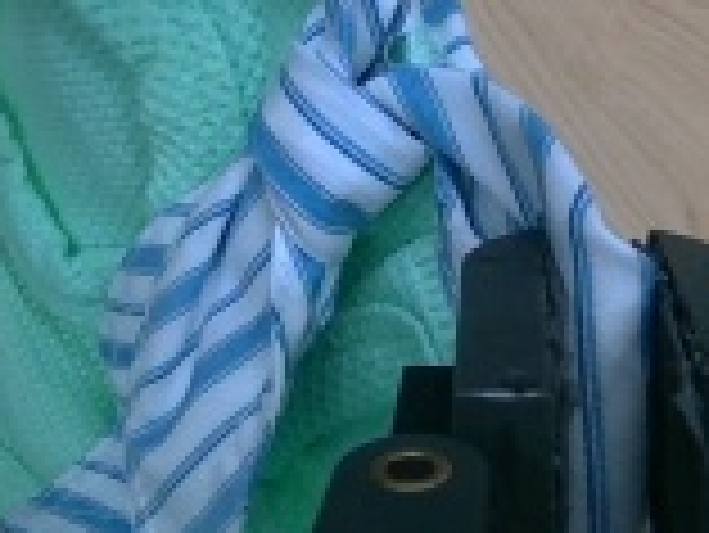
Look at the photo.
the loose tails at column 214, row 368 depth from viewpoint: 103 mm
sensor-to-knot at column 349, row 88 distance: 98 mm
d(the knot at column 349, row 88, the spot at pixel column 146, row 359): 36 mm
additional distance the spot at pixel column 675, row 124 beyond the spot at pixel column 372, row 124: 145 mm
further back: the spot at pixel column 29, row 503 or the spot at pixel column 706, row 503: The spot at pixel column 29, row 503
